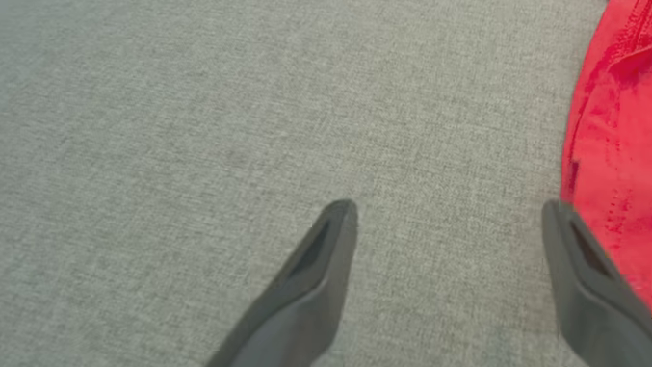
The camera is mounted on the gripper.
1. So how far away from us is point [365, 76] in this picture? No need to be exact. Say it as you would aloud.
Eight inches
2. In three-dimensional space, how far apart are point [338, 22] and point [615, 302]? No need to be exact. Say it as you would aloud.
Eight inches
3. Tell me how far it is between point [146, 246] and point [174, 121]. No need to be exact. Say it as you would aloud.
Two inches
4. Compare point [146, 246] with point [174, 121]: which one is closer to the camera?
Point [146, 246]
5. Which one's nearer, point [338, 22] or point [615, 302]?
Point [615, 302]
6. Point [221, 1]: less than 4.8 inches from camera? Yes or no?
No
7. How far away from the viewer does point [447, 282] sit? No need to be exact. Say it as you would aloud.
Six inches
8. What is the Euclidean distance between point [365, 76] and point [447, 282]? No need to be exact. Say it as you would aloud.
Four inches
